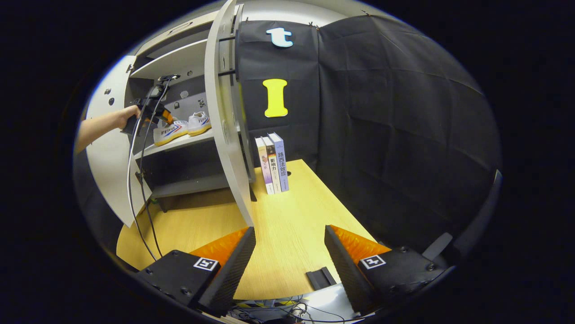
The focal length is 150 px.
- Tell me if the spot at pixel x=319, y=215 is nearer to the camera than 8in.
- No
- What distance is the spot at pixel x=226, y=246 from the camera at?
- 97mm
